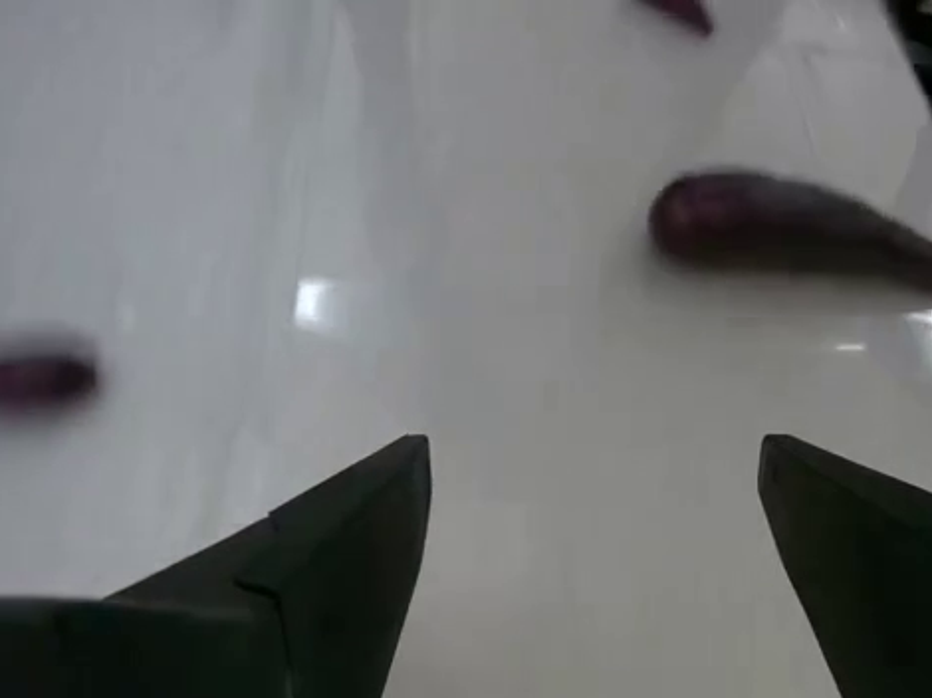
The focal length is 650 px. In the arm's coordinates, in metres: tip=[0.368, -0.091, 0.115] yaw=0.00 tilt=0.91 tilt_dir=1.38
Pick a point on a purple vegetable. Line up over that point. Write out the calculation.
Purple vegetable: at (748, 219)
Going straight down, the gripper lands at: (492, 601)
Offset right in the picture ≈ 0.092 m
Offset up in the picture ≈ 0.142 m
Picture right, in the arm's axes = (cos(yaw), sin(yaw)) = (cos(0.00), sin(0.00)) = (1.000, 0.000)
Picture up, in the arm's axes = (-sin(yaw), cos(yaw)) = (0.000, 1.000)
Move = offset right × picture right + offset up × picture up = 0.092 × (1.000, 0.000) + 0.142 × (0.000, 1.000) = (0.092, 0.142) m
New position = tip + move = (0.368, -0.091) + (0.092, 0.142) = (0.460, 0.051) m
Distance to move = √(0.092² + 0.142²) = 0.169 m
Lined up before the move (within 0.02 m)? 0.169 ≥ 0.02, so no
